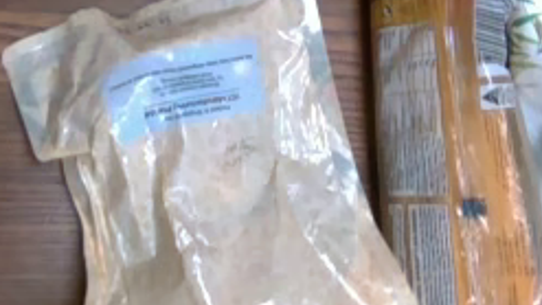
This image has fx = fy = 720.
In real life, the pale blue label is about 0.072 metres long.
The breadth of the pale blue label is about 0.031 metres.
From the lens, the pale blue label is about 0.309 metres away.
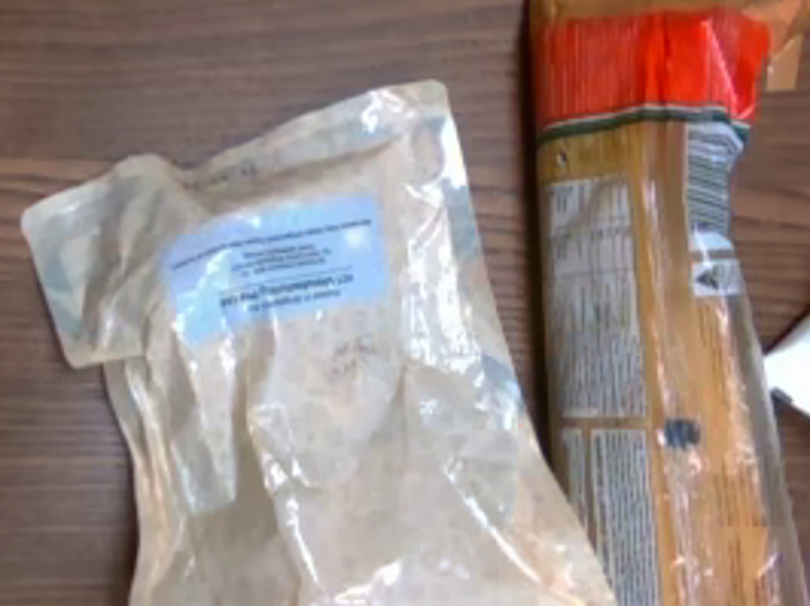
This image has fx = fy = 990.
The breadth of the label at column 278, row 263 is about 0.033 metres.
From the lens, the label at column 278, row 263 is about 0.306 metres away.
